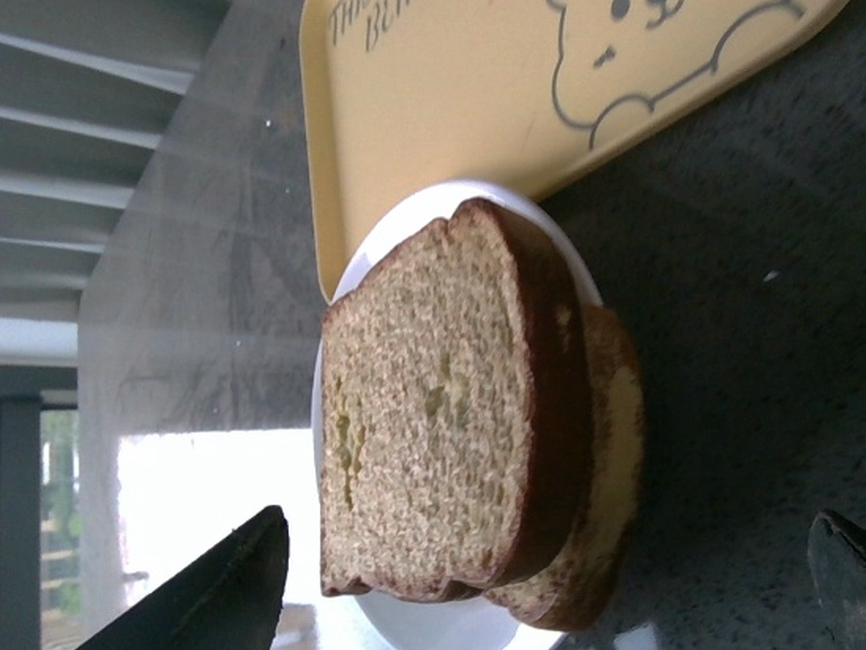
(1) What's the planar correction from the current tool axis to the plate at <467, 642>? Answer in a sentence.
Solution: You point straight at the plate at <467, 642> after moving 20 mm to the left and 137 mm down.
(2) Quick one: in the hand's frame, is the yellow tray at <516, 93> up or down from the tool line, and how far? Answer in a sentence.
Solution: Aligning the fingers with the yellow tray, as seen in the wrist camera, takes a vertical move of 44 mm up.
(3) What's the along-axis gap between the gripper tips and the yellow tray? Answer in a sentence.
Solution: Moving straight along its axis, the tool tip reaches the level of the yellow tray after 219 mm.
(4) how far forward must the claw go to be level with the plate at <467, 642>
Answer in a sentence.
Solution: To be level with the plate at <467, 642>, the gripper must still advance 84 mm.
